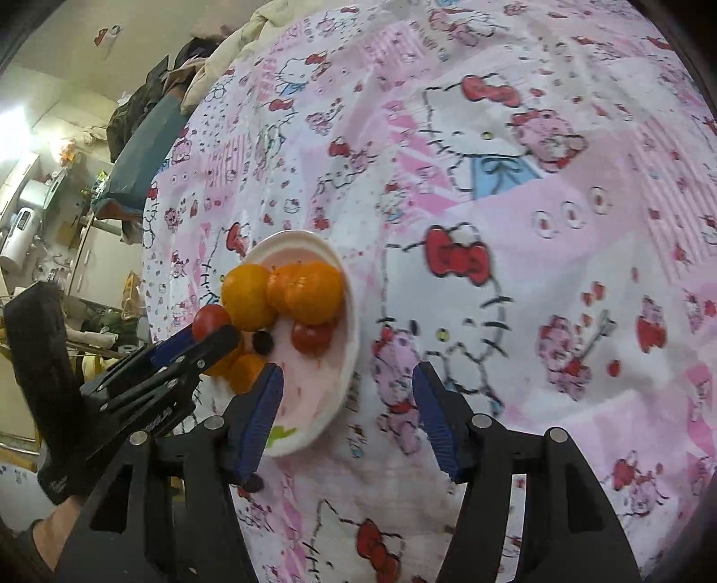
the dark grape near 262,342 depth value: 247 millimetres.
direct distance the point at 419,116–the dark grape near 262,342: 253 millimetres.
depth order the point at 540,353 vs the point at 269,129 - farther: The point at 269,129.
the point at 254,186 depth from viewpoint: 329 millimetres.
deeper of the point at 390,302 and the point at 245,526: The point at 245,526.
